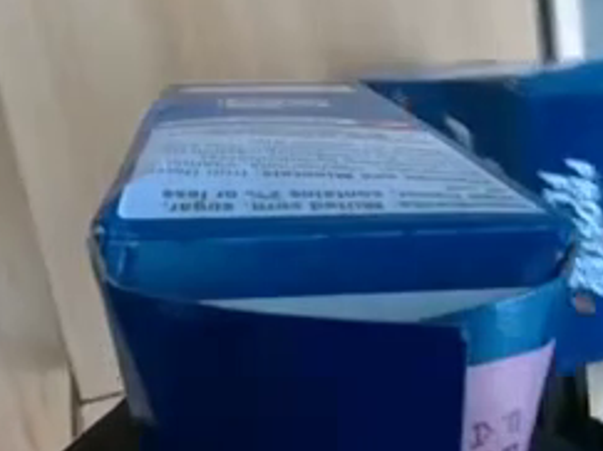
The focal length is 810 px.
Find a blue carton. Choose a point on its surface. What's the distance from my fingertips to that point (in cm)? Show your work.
Where the fingertips would meet: pixel (311, 408), depth ≈ 10.9 cm
Blue carton: pixel (331, 266), depth ≈ 6.0 cm
Forward = object depth − fingertip depth = 6.0 − 10.9 = -4.9 cm
Right of the fingertips ≈ -0.3 cm
Down from the fingertips ≈ -1.9 cm
Total distance = √(forward² + right² + down²) = √((-4.9)² + (-0.3)² + (-1.9)²) = 5.3 cm
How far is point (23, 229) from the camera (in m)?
0.319
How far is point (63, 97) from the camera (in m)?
0.266
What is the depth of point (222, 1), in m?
0.269
